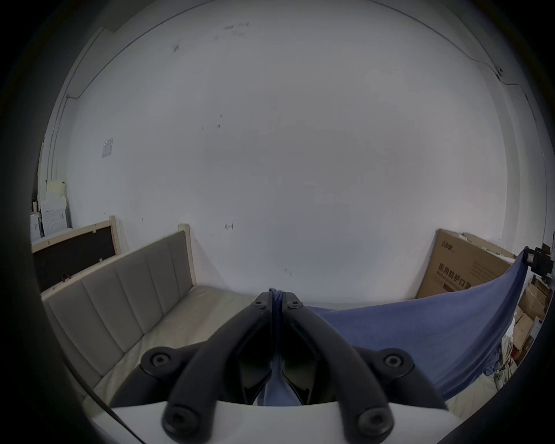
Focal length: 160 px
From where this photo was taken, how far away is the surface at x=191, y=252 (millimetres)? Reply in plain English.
The depth of the surface at x=191, y=252 is 902mm.
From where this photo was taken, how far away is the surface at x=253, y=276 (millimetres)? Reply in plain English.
The depth of the surface at x=253, y=276 is 891mm.
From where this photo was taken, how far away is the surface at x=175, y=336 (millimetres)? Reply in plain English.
The depth of the surface at x=175, y=336 is 498mm.
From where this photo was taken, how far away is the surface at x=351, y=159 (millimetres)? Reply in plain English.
The depth of the surface at x=351, y=159 is 700mm.
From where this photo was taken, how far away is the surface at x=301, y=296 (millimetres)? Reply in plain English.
The depth of the surface at x=301, y=296 is 881mm.
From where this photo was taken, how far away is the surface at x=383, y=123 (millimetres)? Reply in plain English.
The depth of the surface at x=383, y=123 is 631mm.
